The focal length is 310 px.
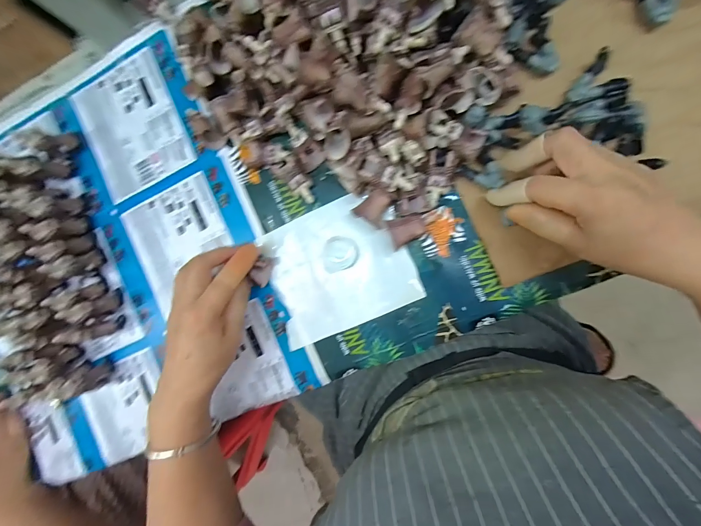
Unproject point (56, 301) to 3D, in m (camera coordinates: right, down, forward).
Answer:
(-0.288, 0.038, 0.309)

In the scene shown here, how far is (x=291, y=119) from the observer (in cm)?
31.2

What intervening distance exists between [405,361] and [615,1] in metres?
0.385

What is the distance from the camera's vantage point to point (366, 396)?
0.377 metres

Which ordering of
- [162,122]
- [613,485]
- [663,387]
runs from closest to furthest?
[613,485] < [162,122] < [663,387]

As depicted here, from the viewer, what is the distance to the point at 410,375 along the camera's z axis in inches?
13.59

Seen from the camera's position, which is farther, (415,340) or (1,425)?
(1,425)

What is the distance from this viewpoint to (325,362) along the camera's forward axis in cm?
32.3

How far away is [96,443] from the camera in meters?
0.368

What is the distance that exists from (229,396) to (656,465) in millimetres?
338

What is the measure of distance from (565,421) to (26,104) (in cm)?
60.2

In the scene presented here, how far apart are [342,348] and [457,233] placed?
6.32 inches

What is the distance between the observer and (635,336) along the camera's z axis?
89.2 centimetres

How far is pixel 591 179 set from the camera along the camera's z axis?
8.42 inches

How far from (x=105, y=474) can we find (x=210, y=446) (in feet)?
1.353

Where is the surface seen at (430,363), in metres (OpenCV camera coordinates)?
(0.088, 0.111, 0.346)

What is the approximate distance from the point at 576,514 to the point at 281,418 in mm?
1096

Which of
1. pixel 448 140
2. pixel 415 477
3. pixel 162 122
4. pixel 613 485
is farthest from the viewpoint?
pixel 162 122

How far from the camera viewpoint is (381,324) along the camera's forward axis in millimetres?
309

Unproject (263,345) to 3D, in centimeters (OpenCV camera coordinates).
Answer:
(-9.2, 8.8, 33.4)

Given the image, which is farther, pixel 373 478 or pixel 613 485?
pixel 373 478

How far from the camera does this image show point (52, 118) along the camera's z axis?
0.359 m
